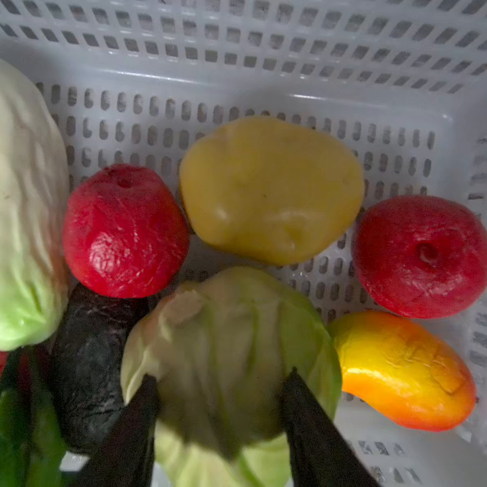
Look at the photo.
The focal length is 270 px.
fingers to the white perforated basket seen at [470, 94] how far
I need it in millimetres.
Around 193 millimetres to the white perforated basket seen at [470, 94].
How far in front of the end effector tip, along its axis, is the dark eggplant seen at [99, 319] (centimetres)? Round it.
4 centimetres or so.
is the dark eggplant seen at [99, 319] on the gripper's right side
no
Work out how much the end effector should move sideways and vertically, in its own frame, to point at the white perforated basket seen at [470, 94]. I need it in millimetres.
To center the white perforated basket seen at [470, 94] on the tool axis, the gripper moves 139 millimetres to the right and 85 millimetres up.
